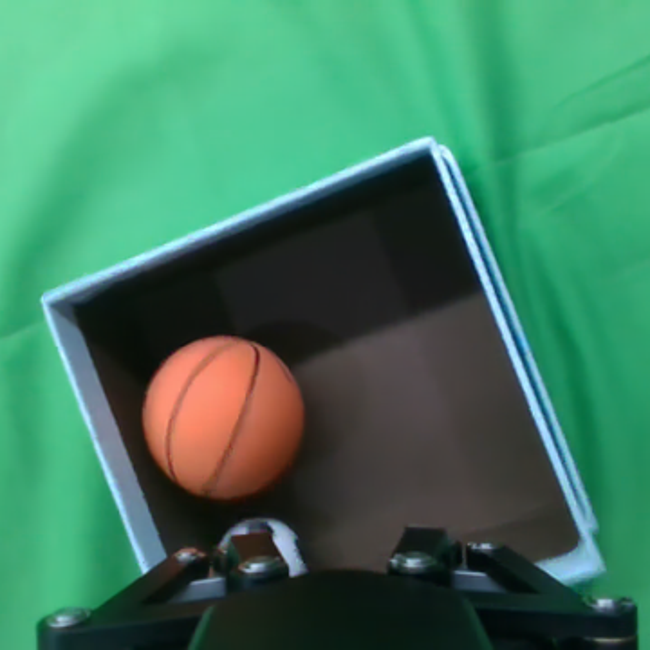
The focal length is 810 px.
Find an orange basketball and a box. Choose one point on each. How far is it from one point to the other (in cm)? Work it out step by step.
Orange basketball: at (224, 399), depth ≈ 28.9 cm
Box: at (343, 273), depth ≈ 34.0 cm
Difference in the image plane ≈ 6.3 cm
Depth difference = 34.0 − 28.9 = 5.1 cm
Distance = √(difference in the image plane² + depth difference²) = √(6.3² + 5.1²) = 8.1 cm
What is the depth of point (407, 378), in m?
0.338
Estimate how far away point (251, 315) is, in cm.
34.5
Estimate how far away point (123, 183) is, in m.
0.354
